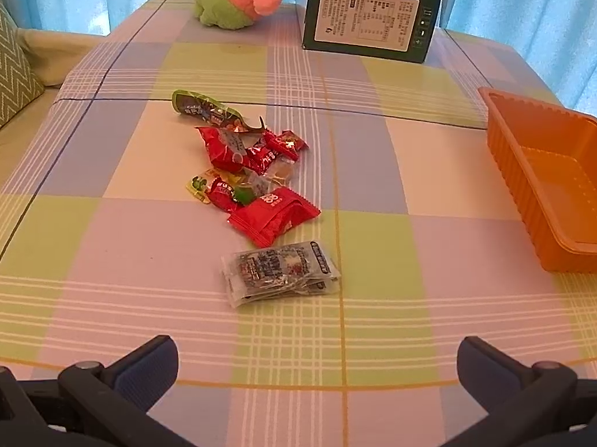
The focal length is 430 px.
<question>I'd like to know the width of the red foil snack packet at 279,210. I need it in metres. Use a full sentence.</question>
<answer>A gripper closing on the red foil snack packet at 279,210 needs an opening of about 0.036m.</answer>
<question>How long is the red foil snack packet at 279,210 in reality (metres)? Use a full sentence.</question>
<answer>The span of the red foil snack packet at 279,210 along its longest direction is 0.061m.</answer>
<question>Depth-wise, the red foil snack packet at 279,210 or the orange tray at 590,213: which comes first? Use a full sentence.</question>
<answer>Of the two, the red foil snack packet at 279,210 and the orange tray at 590,213, the one nearest the camera is the red foil snack packet.</answer>
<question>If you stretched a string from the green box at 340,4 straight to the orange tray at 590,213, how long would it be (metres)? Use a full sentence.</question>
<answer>Going straight from the green box at 340,4 to the orange tray at 590,213 covers 0.462m.</answer>
